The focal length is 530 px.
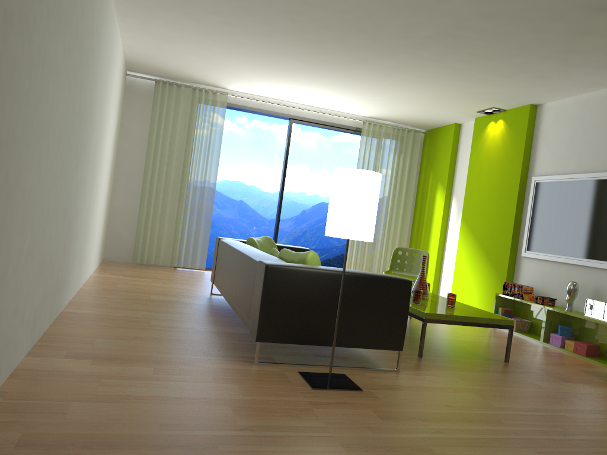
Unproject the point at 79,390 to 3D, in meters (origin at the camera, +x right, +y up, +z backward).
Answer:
(-1.04, -0.76, -2.43)

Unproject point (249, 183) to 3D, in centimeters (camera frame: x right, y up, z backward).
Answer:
(-144, 118, -1409)

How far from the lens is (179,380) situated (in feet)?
9.03

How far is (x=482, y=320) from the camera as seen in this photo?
4.14 m

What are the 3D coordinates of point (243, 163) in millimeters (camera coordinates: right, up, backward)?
(-1589, 1715, -14017)

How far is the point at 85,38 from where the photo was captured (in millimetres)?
3422

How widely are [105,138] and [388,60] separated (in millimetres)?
3055

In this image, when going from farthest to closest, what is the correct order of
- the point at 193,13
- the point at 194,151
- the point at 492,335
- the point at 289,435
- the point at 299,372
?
1. the point at 194,151
2. the point at 492,335
3. the point at 193,13
4. the point at 299,372
5. the point at 289,435

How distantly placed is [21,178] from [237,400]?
4.66 ft

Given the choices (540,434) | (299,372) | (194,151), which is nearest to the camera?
(540,434)

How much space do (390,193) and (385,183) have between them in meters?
0.20

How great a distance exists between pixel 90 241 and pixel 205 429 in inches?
147

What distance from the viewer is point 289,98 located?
7.54 m

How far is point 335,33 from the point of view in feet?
15.6

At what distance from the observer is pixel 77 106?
11.4ft

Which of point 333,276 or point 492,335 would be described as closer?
point 333,276

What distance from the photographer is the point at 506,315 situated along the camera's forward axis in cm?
600

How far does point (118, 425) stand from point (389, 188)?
669 centimetres

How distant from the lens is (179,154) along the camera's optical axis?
7.41 metres

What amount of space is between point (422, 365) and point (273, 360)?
1.12 meters

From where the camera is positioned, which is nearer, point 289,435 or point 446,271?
point 289,435

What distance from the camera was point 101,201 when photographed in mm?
5996

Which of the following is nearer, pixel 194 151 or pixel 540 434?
pixel 540 434
